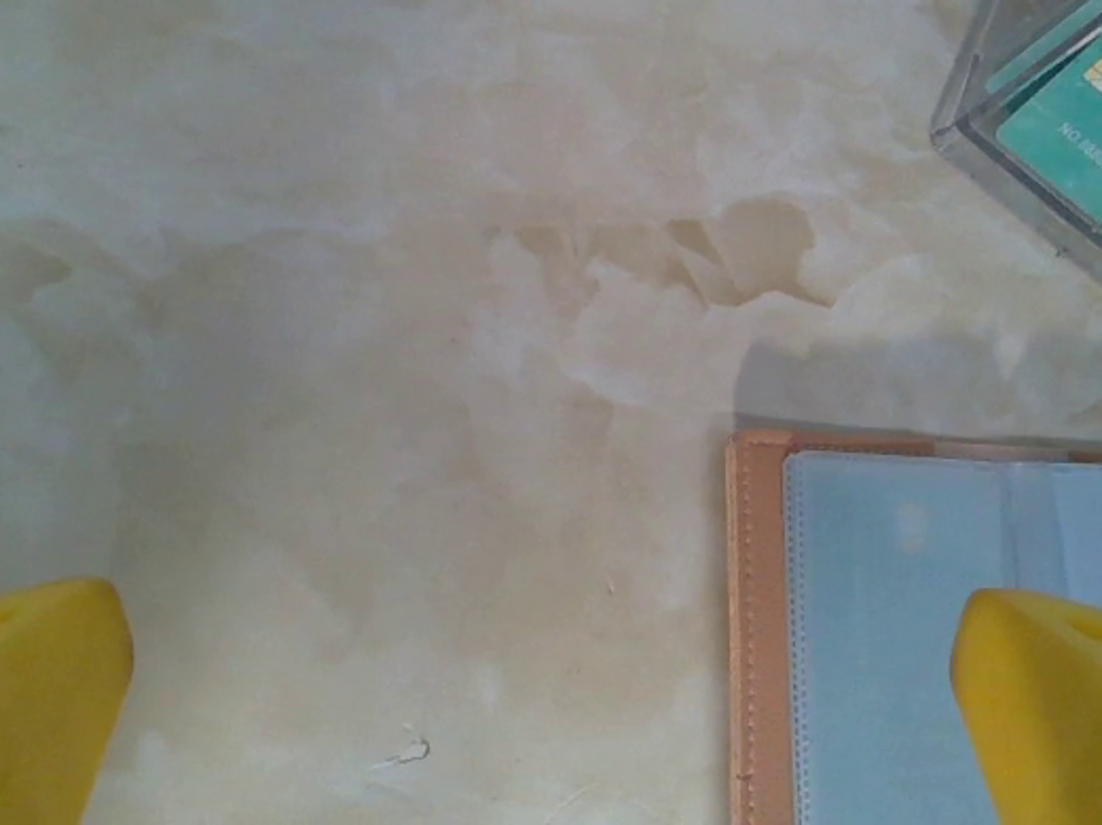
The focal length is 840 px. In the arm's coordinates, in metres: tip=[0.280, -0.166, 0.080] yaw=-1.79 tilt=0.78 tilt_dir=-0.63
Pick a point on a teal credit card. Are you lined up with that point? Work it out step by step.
Teal credit card: at (1100, 136)
Where the gripper would land, going straight down: (404, 589)
Offset right in the picture ≈ 0.171 m
Offset up in the picture ≈ 0.111 m
Picture right, in the arm's axes = (cos(yaw), sin(yaw)) = (cos(-1.79), sin(-1.79)) = (-0.217, -0.976)
Picture up, in the arm's axes = (-sin(yaw), cos(yaw)) = (0.976, -0.217)
Move = offset right × picture right + offset up × picture up = 0.171 × (-0.217, -0.976) + 0.111 × (0.976, -0.217) = (0.071, -0.191) m
Goal = tip + move = (0.280, -0.166) + (0.071, -0.191) = (0.351, -0.357) m
Length of the move = √(0.071² + (-0.191)²) = 0.204 m
Lined up (within 0.02 m)? 0.204 ≥ 0.02, so no
